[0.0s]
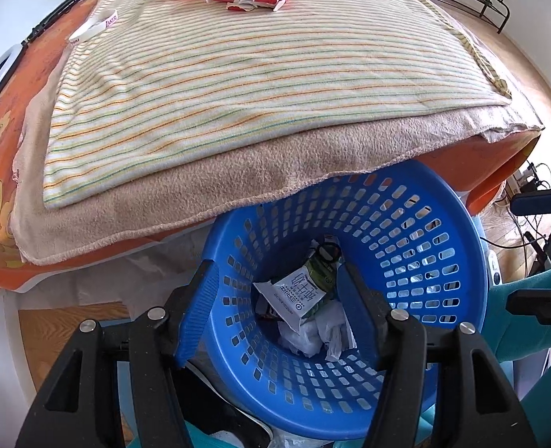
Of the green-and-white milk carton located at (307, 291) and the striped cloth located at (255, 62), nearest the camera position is the striped cloth.
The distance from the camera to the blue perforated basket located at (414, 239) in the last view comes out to 0.26 metres.
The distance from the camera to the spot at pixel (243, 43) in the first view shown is 0.15 metres.
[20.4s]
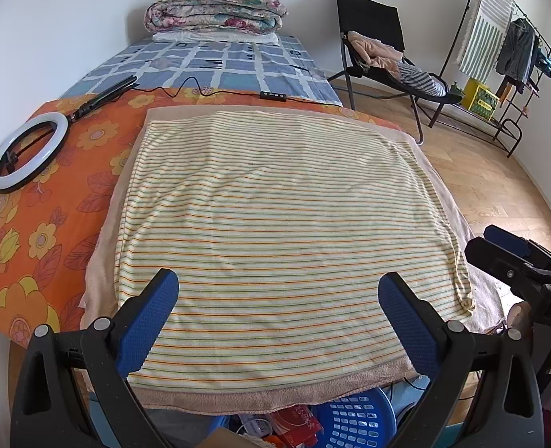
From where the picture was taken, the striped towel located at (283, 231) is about 0.33 metres away.
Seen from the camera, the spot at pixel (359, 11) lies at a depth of 1.13 metres.
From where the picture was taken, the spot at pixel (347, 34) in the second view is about 1.14 metres away.
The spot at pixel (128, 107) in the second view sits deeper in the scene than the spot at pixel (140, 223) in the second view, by 0.18 metres.
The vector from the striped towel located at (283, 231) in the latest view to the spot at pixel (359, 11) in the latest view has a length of 1.73 metres.
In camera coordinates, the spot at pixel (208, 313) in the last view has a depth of 0.25 metres.
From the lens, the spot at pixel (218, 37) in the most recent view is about 0.98 metres away.
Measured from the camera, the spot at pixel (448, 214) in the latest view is 0.43 metres away.
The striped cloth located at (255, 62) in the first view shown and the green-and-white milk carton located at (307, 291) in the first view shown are 0.31 metres apart.
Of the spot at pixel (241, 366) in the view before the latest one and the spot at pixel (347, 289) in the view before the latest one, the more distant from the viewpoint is the spot at pixel (241, 366) in the view before the latest one.
